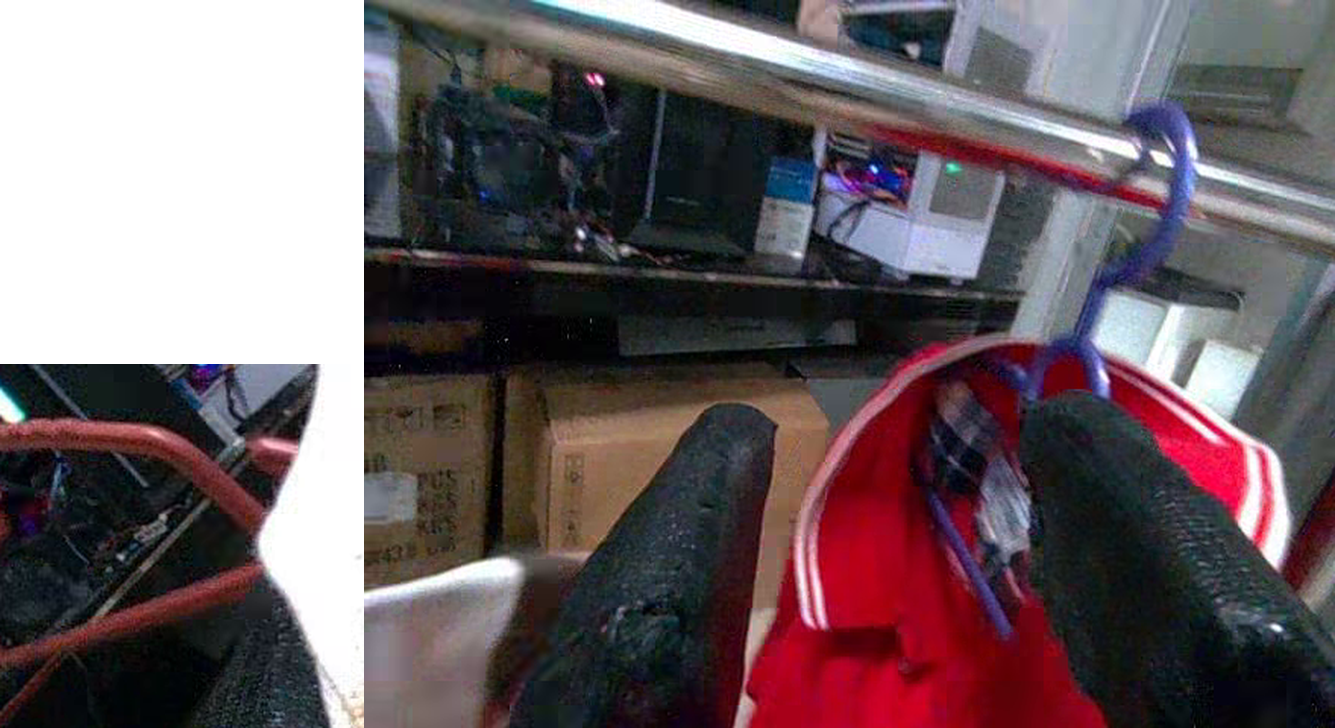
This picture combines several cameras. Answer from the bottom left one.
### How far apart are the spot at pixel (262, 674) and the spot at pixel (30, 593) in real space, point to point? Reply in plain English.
Around 101.2 cm.

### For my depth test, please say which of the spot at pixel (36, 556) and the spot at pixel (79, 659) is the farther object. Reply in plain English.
Looks like the spot at pixel (36, 556).

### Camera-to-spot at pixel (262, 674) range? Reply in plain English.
About 6.3 cm.

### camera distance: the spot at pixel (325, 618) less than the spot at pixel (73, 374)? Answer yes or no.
Yes.

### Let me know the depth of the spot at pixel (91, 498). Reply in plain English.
The depth is 95.7 cm.

